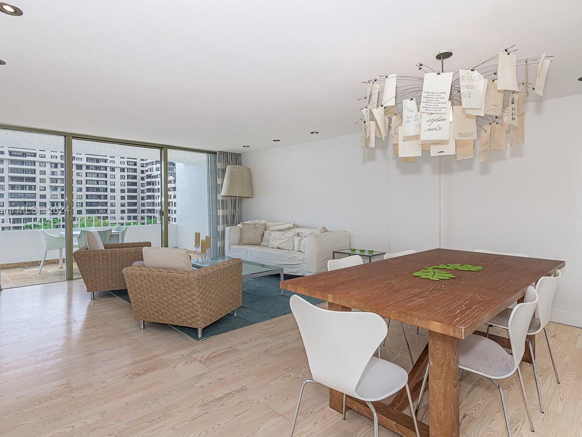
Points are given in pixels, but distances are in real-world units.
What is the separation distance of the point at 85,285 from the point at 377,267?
3729mm

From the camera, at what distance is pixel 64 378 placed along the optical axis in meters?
2.55

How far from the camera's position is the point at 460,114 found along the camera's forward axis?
229cm

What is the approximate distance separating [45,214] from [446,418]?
19.6ft

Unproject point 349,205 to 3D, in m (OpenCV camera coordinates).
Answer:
(0.97, -0.22, 5.77)

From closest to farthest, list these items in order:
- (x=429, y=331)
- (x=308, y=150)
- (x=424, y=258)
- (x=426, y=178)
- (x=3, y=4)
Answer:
1. (x=429, y=331)
2. (x=3, y=4)
3. (x=424, y=258)
4. (x=426, y=178)
5. (x=308, y=150)

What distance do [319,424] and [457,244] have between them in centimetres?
324

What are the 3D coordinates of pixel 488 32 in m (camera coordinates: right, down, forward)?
(1.28, -1.21, 2.22)

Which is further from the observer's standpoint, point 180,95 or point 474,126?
point 180,95

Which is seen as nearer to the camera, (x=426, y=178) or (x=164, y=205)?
(x=426, y=178)

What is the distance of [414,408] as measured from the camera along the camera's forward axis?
5.94ft

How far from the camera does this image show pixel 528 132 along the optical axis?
3.79 metres

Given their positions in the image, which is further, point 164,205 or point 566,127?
point 164,205

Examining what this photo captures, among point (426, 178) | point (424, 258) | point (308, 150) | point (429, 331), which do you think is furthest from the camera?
point (308, 150)

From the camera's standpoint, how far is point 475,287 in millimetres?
2009

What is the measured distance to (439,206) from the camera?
448cm

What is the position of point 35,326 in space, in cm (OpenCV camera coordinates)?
(-261, 110, 360)

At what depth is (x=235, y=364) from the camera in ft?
9.01

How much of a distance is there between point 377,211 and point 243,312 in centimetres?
264

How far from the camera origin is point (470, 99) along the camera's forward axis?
6.61 ft

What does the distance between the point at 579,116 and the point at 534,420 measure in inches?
121

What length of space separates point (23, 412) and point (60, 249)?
4.14 metres

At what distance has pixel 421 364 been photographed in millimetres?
2268
